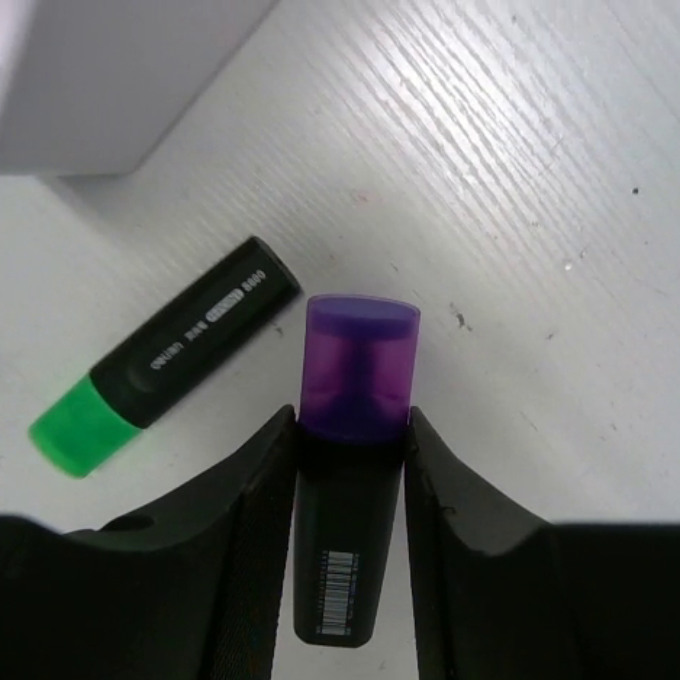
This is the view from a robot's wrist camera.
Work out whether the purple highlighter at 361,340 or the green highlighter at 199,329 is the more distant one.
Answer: In terms of distance to the camera, between the purple highlighter at 361,340 and the green highlighter at 199,329 the larger belongs to the green highlighter.
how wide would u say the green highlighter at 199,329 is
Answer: The real-world width of the green highlighter at 199,329 is close to 2.5 centimeters.
